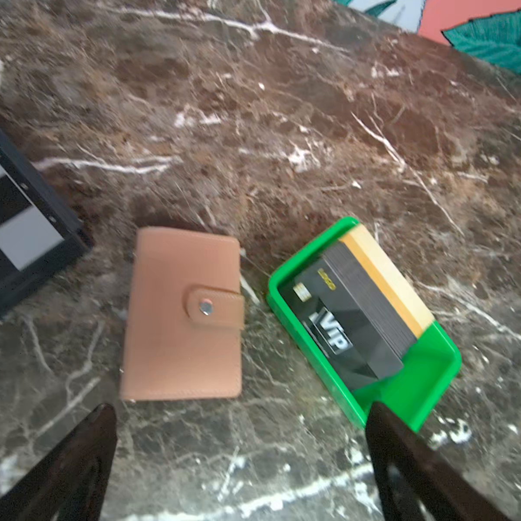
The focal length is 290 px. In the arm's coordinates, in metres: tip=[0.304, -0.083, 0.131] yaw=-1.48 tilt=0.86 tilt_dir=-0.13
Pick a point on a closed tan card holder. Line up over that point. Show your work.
Closed tan card holder: at (184, 316)
Spot straight below the gripper: (195, 396)
Gap right in the image ~ -0.010 m
Gap up in the image ~ 0.046 m
Image right, in the arm's axes = (cos(yaw), sin(yaw)) = (cos(-1.48), sin(-1.48)) = (0.091, -0.996)
Image up, in the arm's axes = (-sin(yaw), cos(yaw)) = (0.996, 0.091)
Move = gap right * image right + gap up * image up = -0.010 * (0.091, -0.996) + 0.046 * (0.996, 0.091) = (0.045, 0.014) m
Goal = tip + move = (0.304, -0.083) + (0.045, 0.014) = (0.349, -0.069) m
Distance to move = sqrt(0.045**2 + 0.014**2) = 0.047 m
Lined up already (within 0.02 m)? 0.047 >= 0.02, so no
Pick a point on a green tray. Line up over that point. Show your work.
Green tray: at (430, 387)
Spot straight below the gripper: (195, 396)
Gap right in the image ~ 0.165 m
Gap up in the image ~ 0.002 m
Image right, in the arm's axes = (cos(yaw), sin(yaw)) = (cos(-1.48), sin(-1.48)) = (0.091, -0.996)
Image up, in the arm's axes = (-sin(yaw), cos(yaw)) = (0.996, 0.091)
Move = gap right * image right + gap up * image up = 0.165 * (0.091, -0.996) + 0.002 * (0.996, 0.091) = (0.017, -0.164) m
Goal = tip + move = (0.304, -0.083) + (0.017, -0.164) = (0.321, -0.247) m
Distance to move = sqrt(0.017**2 + (-0.164)**2) = 0.165 m
Lined up already (within 0.02 m)? 0.165 >= 0.02, so no
